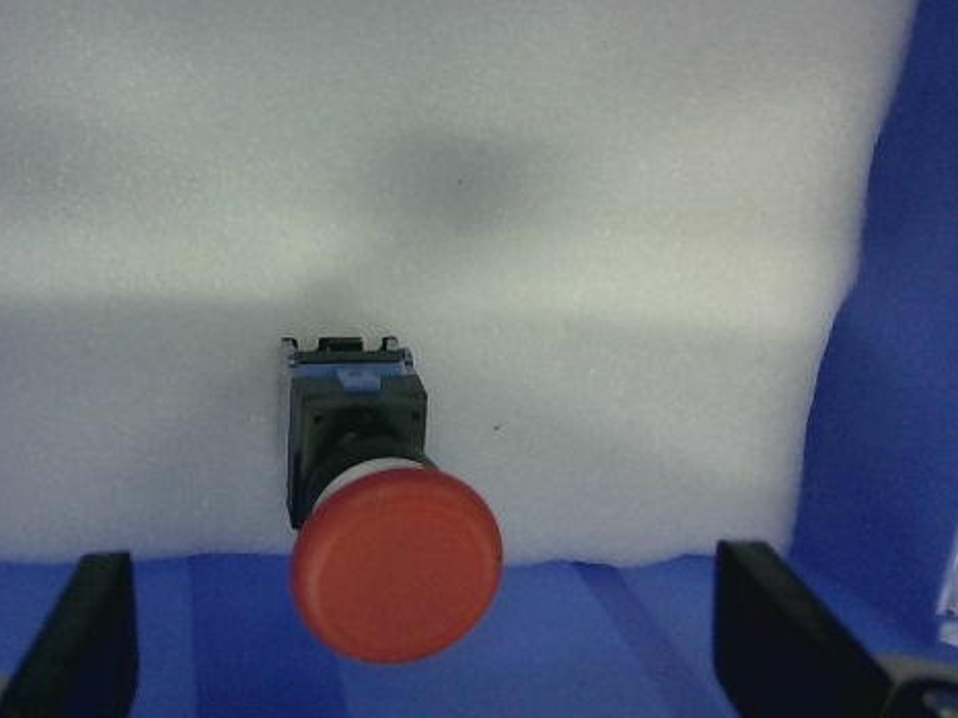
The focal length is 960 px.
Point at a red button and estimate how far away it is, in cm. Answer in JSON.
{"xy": [399, 554], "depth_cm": 16.7}
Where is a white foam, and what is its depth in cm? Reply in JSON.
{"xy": [171, 105], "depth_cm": 22.1}
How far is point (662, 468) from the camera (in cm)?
26.4
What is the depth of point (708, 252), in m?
0.251
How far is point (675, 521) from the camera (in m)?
0.268
